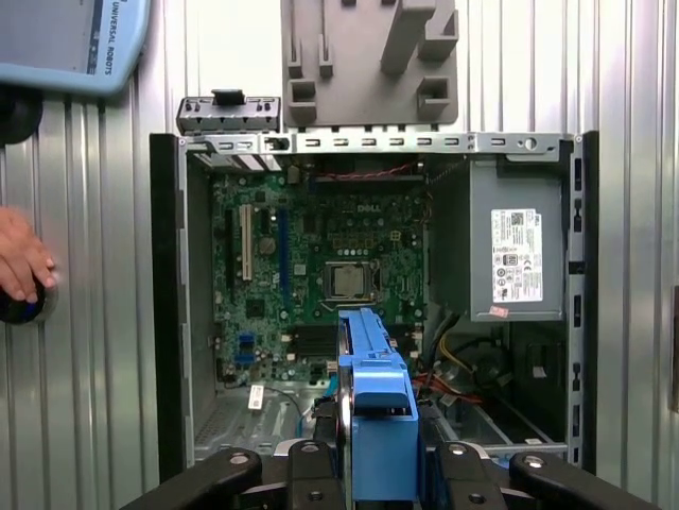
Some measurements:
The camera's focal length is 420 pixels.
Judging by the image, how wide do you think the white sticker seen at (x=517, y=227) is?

4.1cm

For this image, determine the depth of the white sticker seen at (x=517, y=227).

35.0cm

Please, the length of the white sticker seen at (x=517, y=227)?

7.7cm

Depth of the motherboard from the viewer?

49.2cm

